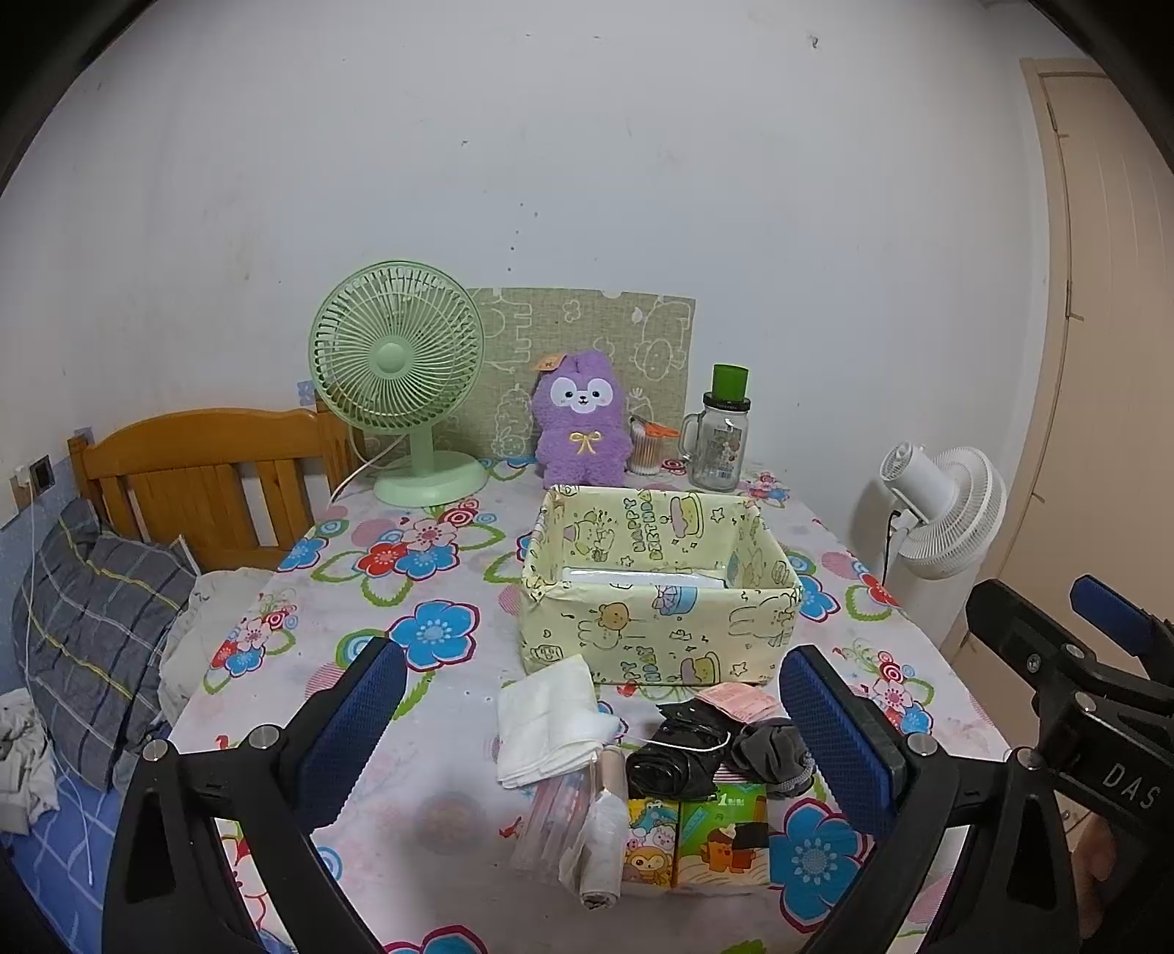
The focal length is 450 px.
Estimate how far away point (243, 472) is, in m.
0.69
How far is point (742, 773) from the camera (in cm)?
25.7
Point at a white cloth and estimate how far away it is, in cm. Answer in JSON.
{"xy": [552, 726], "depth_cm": 24.9}
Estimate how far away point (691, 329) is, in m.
0.69
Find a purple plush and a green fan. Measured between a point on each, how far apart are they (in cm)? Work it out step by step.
Purple plush: pixel (585, 445), depth ≈ 62.6 cm
Green fan: pixel (397, 339), depth ≈ 44.3 cm
Difference in the image plane ≈ 22.9 cm
Depth difference = 62.6 - 44.3 = 18.3 cm
Distance = √(difference in the image plane² + depth difference²) = √(22.9² + 18.3²) = 29.3 cm
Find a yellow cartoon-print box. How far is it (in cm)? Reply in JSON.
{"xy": [646, 634], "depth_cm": 29.8}
